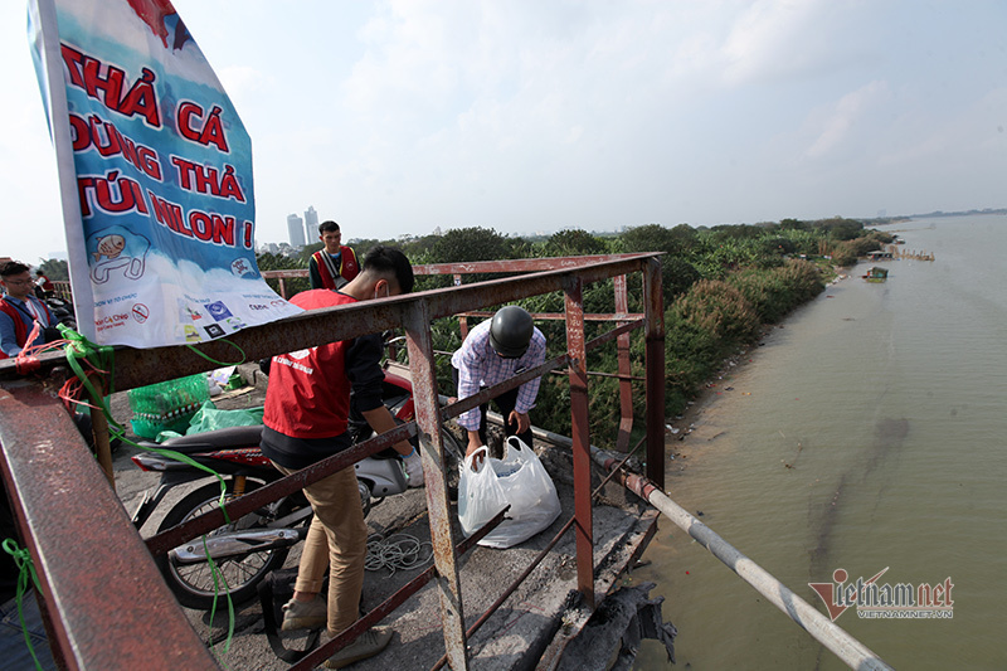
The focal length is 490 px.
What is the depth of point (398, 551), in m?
2.54
